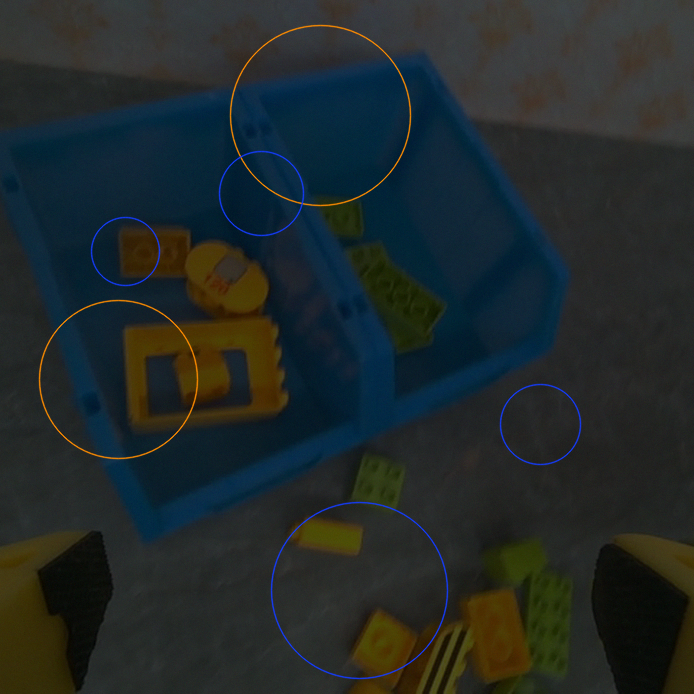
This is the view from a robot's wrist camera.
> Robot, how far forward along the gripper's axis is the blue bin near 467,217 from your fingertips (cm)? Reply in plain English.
Looking down the gripper's axis, the fingertips are behind the blue bin near 467,217 by 36.7 centimeters.
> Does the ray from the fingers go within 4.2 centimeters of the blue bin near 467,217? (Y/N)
N
